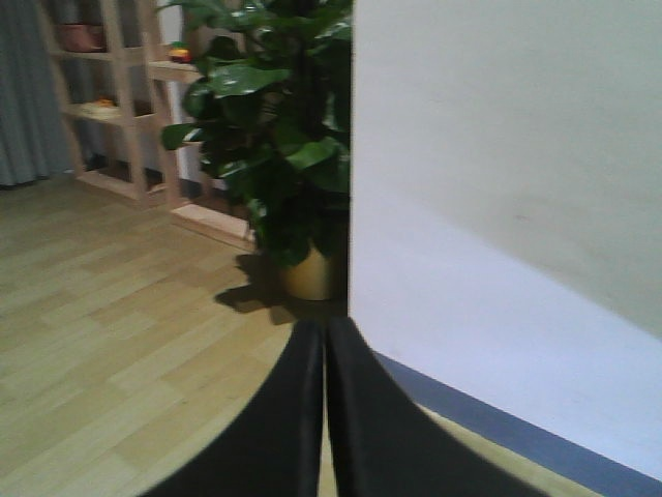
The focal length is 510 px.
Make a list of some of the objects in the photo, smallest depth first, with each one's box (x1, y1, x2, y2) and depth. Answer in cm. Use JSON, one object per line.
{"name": "green leafy plant", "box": [162, 0, 353, 266], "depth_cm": 155.4}
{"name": "yellow plant pot", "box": [280, 246, 348, 301], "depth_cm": 186.0}
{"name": "wooden shelf", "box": [171, 203, 254, 251], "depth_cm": 249.2}
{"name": "reddish brown pot", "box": [58, 24, 107, 53], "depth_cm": 271.0}

